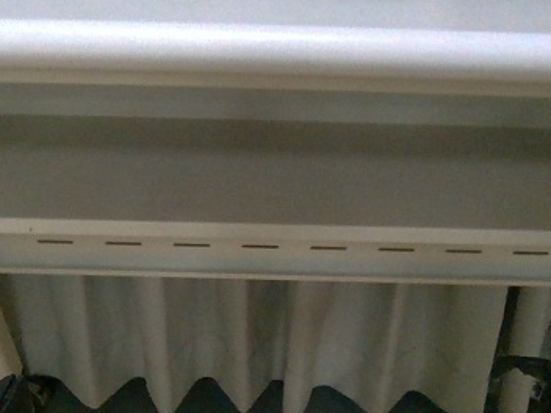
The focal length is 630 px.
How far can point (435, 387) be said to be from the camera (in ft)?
3.162

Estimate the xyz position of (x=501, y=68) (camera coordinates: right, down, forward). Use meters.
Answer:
(0.113, -0.069, 0.332)

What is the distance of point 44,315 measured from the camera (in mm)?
879

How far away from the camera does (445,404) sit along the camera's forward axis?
3.124 ft

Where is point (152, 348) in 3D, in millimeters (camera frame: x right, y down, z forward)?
(-179, 207, 889)

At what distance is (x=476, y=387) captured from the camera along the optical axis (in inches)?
35.99

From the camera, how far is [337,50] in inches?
12.79

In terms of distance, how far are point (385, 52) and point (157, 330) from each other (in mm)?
648

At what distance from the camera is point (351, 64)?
32.5 centimetres

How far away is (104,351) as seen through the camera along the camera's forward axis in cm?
91.2

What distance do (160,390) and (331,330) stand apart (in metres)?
0.272

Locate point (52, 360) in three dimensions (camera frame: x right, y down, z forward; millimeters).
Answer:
(-338, 233, 907)

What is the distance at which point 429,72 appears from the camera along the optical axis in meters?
0.329

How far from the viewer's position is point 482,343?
0.900 metres

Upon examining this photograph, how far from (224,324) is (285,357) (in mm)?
113
